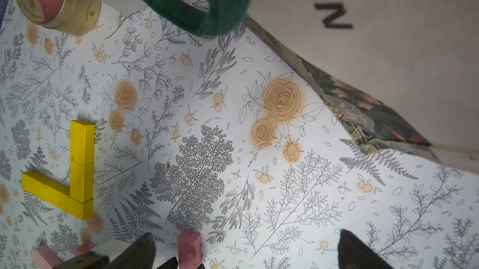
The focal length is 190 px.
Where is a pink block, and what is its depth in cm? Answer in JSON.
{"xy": [189, 239], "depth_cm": 25.5}
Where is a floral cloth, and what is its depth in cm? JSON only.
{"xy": [228, 156], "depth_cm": 23.7}
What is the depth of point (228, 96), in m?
0.226
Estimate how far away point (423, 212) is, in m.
0.186
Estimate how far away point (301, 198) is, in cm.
21.8
